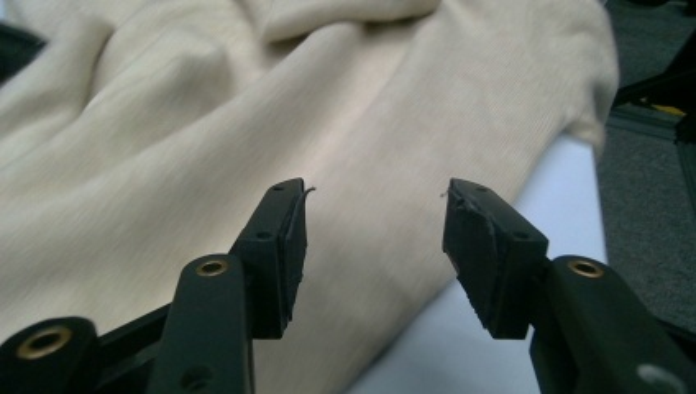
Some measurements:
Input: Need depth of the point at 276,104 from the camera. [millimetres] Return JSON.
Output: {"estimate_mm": 185}
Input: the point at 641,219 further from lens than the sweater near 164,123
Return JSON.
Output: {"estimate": true}
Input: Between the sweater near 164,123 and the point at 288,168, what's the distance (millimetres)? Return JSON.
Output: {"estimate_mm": 74}
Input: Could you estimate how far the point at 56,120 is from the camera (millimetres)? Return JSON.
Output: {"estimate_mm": 191}
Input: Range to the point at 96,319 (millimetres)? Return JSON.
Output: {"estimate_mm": 121}
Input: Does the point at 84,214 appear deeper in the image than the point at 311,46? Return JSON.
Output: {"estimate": false}
